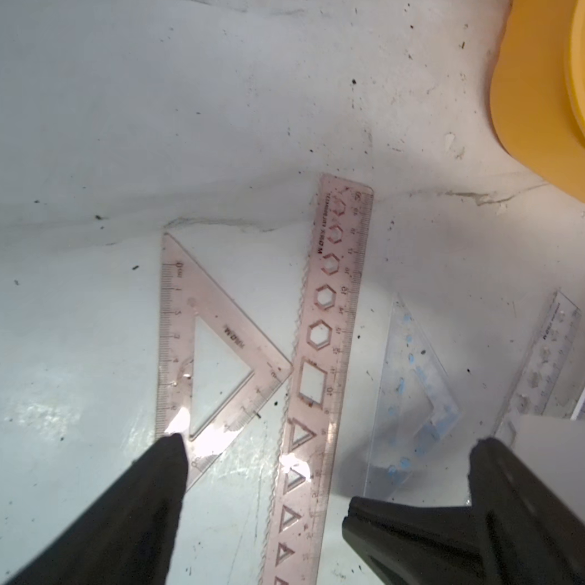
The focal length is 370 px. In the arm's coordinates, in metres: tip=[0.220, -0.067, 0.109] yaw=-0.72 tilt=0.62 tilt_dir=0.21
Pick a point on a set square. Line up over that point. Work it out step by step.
Set square: at (178, 334)
Spot straight below the gripper: (258, 363)
Error right in the image ≈ -0.036 m
Error up in the image ≈ 0.017 m
Image right, in the arm's axes = (cos(yaw), sin(yaw)) = (cos(-0.72), sin(-0.72)) = (0.752, -0.659)
Image up, in the arm's axes = (-sin(yaw), cos(yaw)) = (0.659, 0.752)
Move = error right × image right + error up × image up = -0.036 × (0.752, -0.659) + 0.017 × (0.659, 0.752) = (-0.016, 0.037) m
Target = tip + move = (0.220, -0.067) + (-0.016, 0.037) = (0.204, -0.030) m
Distance to move = √((-0.016)² + 0.037²) = 0.040 m
Lined up before the move (within 0.02 m)? 0.040 ≥ 0.02, so no
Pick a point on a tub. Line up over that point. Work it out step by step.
Tub: at (536, 91)
Spot straight below the gripper: (258, 363)
Error right in the image ≈ 0.134 m
Error up in the image ≈ 0.127 m
Image right, in the arm's axes = (cos(yaw), sin(yaw)) = (cos(-0.72), sin(-0.72)) = (0.752, -0.659)
Image up, in the arm's axes = (-sin(yaw), cos(yaw)) = (0.659, 0.752)
Move = error right × image right + error up × image up = 0.134 × (0.752, -0.659) + 0.127 × (0.659, 0.752) = (0.184, 0.007) m
Target = tip + move = (0.220, -0.067) + (0.184, 0.007) = (0.404, -0.060) m
Distance to move = √(0.184² + 0.007²) = 0.184 m
Lined up before the move (within 0.02 m)? 0.184 ≥ 0.02, so no
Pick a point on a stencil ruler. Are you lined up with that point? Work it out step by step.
Stencil ruler: at (330, 322)
Spot straight below the gripper: (258, 363)
Error right in the image ≈ 0.037 m
Error up in the image ≈ 0.017 m
Image right, in the arm's axes = (cos(yaw), sin(yaw)) = (cos(-0.72), sin(-0.72)) = (0.752, -0.659)
Image up, in the arm's axes = (-sin(yaw), cos(yaw)) = (0.659, 0.752)
Move = error right × image right + error up × image up = 0.037 × (0.752, -0.659) + 0.017 × (0.659, 0.752) = (0.039, -0.012) m
Target = tip + move = (0.220, -0.067) + (0.039, -0.012) = (0.259, -0.079) m
Distance to move = √(0.039² + (-0.012)²) = 0.041 m
Lined up (within 0.02 m)? 0.041 ≥ 0.02, so no
